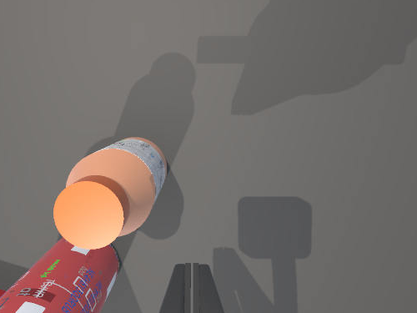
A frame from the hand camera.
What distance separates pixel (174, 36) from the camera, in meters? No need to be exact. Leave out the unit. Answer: 0.24
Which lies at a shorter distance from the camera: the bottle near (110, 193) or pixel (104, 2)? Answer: bottle near (110, 193)
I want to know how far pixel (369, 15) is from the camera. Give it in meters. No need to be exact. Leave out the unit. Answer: 0.25
